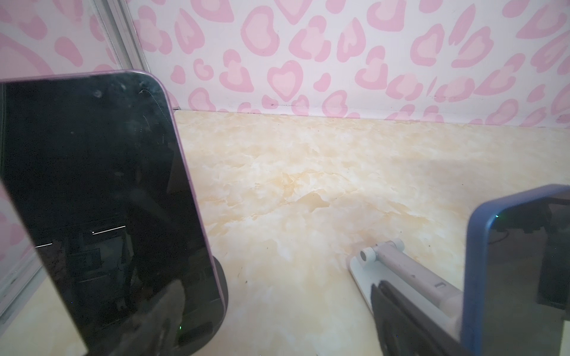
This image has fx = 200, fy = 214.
Question: Is the purple phone at (101,200) less or more of a hazard to an arm working on the left side of the view than to one on the right?
Answer: more

Question: Should a hand pushing the purple phone at (101,200) toward the gripper rest on its right side, camera's view?
Answer: no

